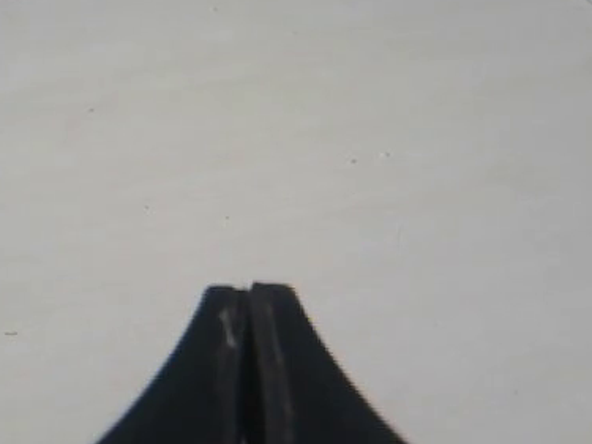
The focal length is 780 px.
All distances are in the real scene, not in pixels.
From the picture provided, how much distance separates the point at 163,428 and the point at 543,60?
476 millimetres

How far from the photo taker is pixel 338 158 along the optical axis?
0.435 metres

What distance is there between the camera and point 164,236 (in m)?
0.393

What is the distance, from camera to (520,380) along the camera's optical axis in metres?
0.324

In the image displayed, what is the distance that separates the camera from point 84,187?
1.396 feet

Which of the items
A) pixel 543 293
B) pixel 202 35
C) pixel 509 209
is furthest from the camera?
pixel 202 35

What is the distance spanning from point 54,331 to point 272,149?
160 millimetres

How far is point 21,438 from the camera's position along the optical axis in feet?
1.019

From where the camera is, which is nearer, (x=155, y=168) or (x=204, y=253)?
(x=204, y=253)

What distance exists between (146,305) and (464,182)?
177 mm

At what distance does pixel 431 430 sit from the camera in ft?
1.009

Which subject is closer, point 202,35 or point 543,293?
point 543,293

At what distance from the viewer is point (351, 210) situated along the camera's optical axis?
15.83 inches

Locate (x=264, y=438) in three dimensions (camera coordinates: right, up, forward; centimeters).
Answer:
(-0.4, -2.3, 8.8)

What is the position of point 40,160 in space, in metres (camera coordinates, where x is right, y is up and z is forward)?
(-0.149, 0.035, 0.446)

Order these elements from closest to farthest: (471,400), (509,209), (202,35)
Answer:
(471,400)
(509,209)
(202,35)

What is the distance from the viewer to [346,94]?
484 mm

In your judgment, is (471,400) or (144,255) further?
(144,255)

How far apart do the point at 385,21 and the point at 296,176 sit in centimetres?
18.9

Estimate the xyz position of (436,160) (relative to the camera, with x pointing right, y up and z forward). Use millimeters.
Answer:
(77, 34, 430)

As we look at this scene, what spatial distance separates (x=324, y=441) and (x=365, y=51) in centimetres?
46.8

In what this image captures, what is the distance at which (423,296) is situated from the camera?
1.174ft

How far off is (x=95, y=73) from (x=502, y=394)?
13.35 inches
